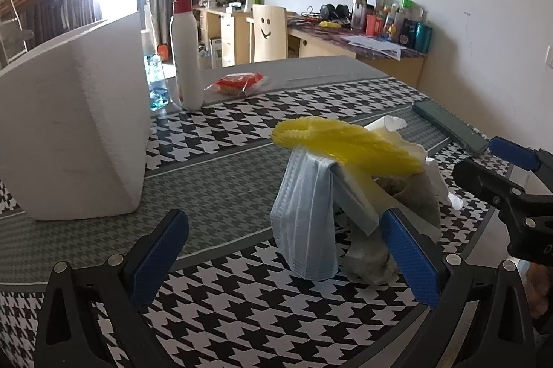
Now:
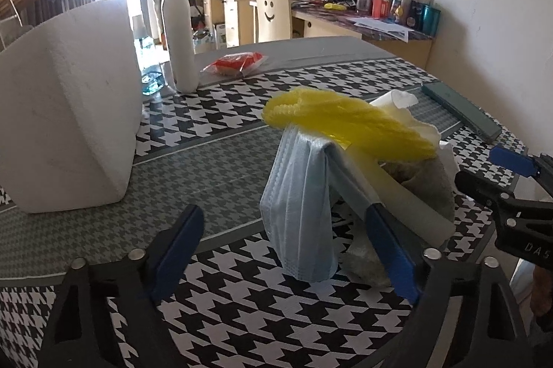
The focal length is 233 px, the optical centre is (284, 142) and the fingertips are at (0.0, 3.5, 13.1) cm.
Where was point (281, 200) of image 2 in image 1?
[291, 210]
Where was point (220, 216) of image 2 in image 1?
[231, 226]
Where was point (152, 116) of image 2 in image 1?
[160, 131]
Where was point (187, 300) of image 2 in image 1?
[204, 301]
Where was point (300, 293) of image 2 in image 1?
[305, 292]
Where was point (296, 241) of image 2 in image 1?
[304, 246]
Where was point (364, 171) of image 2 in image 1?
[361, 185]
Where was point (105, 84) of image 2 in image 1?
[121, 99]
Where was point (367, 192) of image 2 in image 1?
[364, 204]
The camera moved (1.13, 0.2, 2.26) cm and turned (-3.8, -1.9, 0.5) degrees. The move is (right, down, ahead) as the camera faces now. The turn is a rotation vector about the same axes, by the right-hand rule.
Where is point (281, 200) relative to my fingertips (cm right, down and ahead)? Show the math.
In image 1: (291, 210)
Lens distortion: small
Corrected for the turn = (291, 210) rotated by (3.8, 1.9, -0.5) degrees = (299, 194)
Shift in x = 299 - 281 = 18 px
Pixels from centre = 299 - 284 = 15 px
Depth = (focal length * move right - pixels from centre * move ahead) / shift = (233 * 1.13 - 15 * 2.26) / 18 = (263.29 - 33.9) / 18 = 229.39 / 18 = 12.7 cm
Right of the camera = (x - centre x) * depth / focal length = (281 - 284) * 12.7 / 233 = -0.2 cm
Down from the camera = (y - centre y) * depth / focal length = (200 - 142) * 12.7 / 233 = 3.2 cm
From the fingertips = (right, down, depth) - fingertips = (-0.2, 3.2, 12.7) - (0.0, 3.5, 13.1) = (-0.2, -0.3, -0.4) cm
Is that point where the fingertips would close? yes
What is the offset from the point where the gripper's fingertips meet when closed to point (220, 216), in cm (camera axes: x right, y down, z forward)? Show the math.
In image 1: (231, 226)
Lens distortion: small
Corrected for the turn = (231, 226) rotated by (3.8, 1.9, -0.5) degrees = (241, 209)
Shift in x = 241 - 220 = 21 px
Pixels from centre = 241 - 284 = -43 px
Depth = (focal length * move right - pixels from centre * move ahead) / shift = (233 * 1.13 - (-43) * 2.26) / 21 = (263.29 - (-97.18)) / 21 = 360.47 / 21 = 17.2 cm
Right of the camera ~ -5.0 cm
Down from the camera ~ 5.8 cm
From the fingertips = (right, down, depth) - fingertips = (-5.0, 5.8, 17.2) - (0.0, 3.5, 13.1) = (-5.0, 2.3, 4.1) cm
Is that point where the fingertips would close? no
